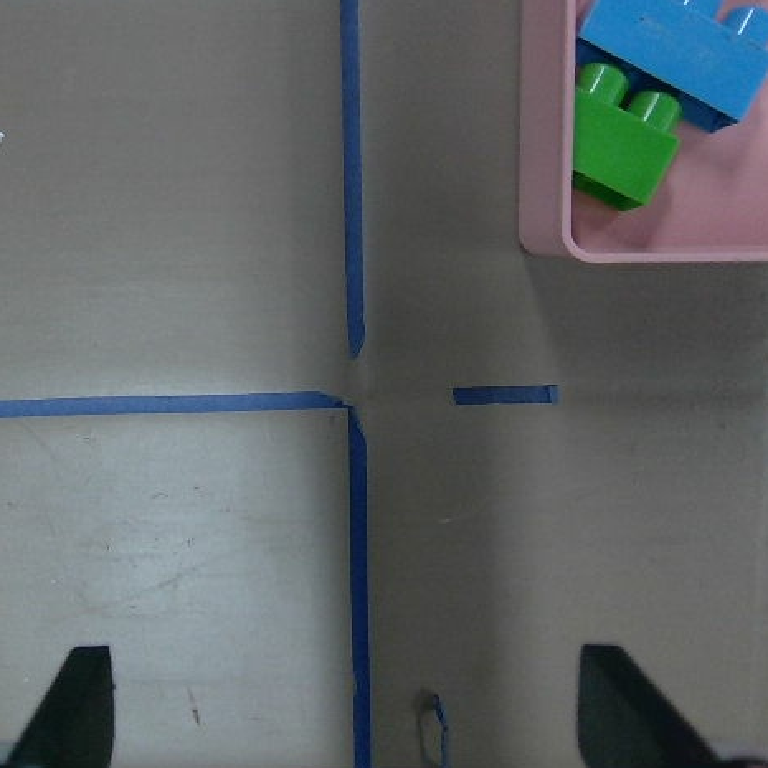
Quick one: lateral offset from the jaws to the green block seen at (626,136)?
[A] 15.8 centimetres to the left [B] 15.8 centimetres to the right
[B]
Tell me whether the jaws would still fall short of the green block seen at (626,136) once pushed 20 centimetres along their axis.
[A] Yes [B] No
[A]
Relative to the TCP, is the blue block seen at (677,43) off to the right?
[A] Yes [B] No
[A]
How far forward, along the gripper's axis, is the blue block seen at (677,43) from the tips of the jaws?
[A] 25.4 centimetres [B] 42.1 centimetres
[A]
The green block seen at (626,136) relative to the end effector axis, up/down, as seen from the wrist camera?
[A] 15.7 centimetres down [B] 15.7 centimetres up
[B]
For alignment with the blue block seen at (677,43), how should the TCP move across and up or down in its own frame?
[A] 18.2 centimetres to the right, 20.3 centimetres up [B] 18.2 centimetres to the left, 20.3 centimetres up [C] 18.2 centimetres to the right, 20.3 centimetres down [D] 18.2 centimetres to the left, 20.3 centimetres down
[A]
